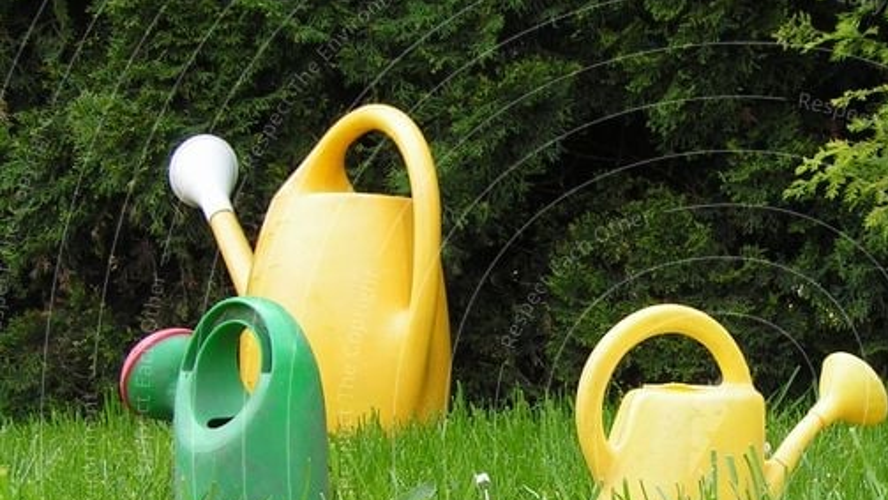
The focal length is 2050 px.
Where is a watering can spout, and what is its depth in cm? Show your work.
Position in the image: (214, 198)
Endpoints: (191, 138), (244, 292)
Size in pixels = √((244 − 191)² + (292 − 138)²) = 163 px
Actual size ≈ 19.3 cm
Depth = focal length × actual size ÷ size in pixels = 2050 × 19.3 ÷ 163 = 242.7 cm
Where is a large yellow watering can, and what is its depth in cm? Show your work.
Position in the image: (345, 267)
Endpoints: (218, 136), (436, 416)
Size in pixels = √((436 − 218)² + (416 − 136)²) = 355 px
Actual size ≈ 41.8 cm
Depth = focal length × actual size ÷ size in pixels = 2050 × 41.8 ÷ 355 = 241.4 cm
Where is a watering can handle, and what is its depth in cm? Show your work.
Position in the image: (424, 204)
Endpoints: (357, 108), (413, 398)
Size in pixels = √((413 − 357)² + (398 − 108)²) = 295 px
Actual size ≈ 34.2 cm
Depth = focal length × actual size ÷ size in pixels = 2050 × 34.2 ÷ 295 = 237.7 cm
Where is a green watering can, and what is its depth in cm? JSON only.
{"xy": [251, 426], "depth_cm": 179.7}
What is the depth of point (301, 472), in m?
1.82
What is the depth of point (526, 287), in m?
2.87
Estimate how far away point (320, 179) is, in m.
2.49
